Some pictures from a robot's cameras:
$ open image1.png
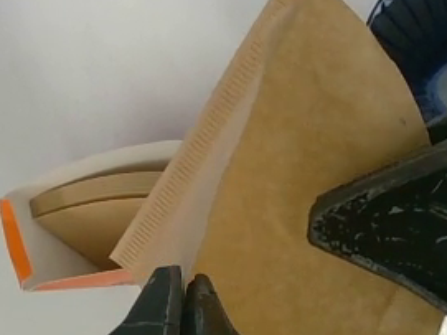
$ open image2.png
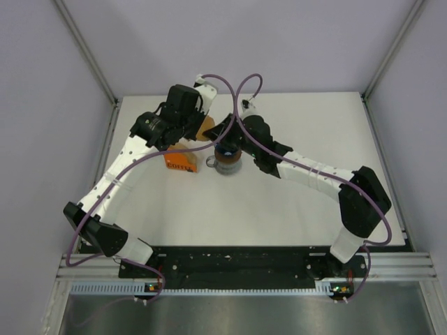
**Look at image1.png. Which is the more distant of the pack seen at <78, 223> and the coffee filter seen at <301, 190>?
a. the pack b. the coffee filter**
a. the pack

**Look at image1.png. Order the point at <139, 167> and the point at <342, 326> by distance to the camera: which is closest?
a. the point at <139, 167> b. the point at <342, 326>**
b. the point at <342, 326>

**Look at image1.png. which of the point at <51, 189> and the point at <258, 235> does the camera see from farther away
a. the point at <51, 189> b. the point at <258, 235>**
a. the point at <51, 189>

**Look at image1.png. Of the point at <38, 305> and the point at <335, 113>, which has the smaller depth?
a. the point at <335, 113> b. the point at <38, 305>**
a. the point at <335, 113>

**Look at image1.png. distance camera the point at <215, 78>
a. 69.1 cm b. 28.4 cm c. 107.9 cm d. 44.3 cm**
d. 44.3 cm

